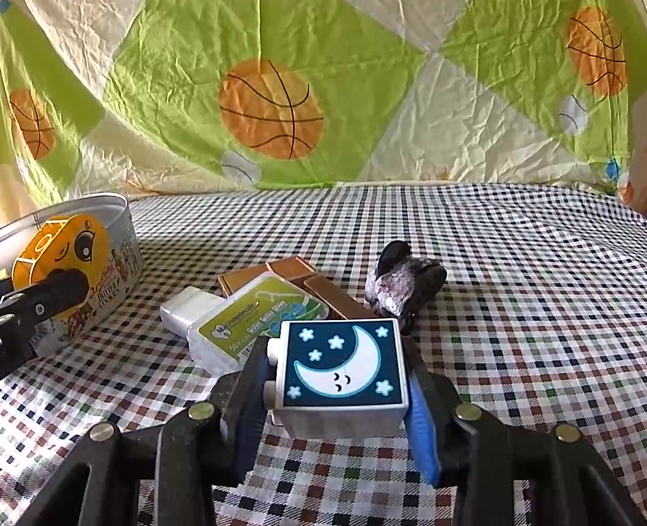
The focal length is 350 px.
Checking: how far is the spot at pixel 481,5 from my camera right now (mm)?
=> 359 millimeters
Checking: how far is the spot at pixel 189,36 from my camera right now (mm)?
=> 405 millimeters
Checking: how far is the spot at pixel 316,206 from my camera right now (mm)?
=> 458 millimeters
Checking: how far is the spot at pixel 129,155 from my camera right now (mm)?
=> 523 millimeters
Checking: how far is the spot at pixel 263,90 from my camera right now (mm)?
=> 452 millimeters
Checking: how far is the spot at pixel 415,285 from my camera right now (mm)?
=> 224 millimeters
